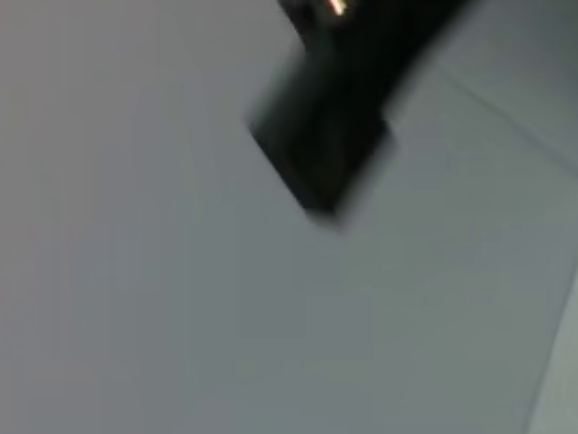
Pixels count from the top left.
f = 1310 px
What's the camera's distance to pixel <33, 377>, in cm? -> ~55 cm.
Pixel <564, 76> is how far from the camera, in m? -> ~0.86 m.
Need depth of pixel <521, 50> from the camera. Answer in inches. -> ~34 in.
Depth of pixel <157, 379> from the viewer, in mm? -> ~574 mm.
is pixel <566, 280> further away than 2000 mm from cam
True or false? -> False.
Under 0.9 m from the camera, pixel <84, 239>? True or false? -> True.
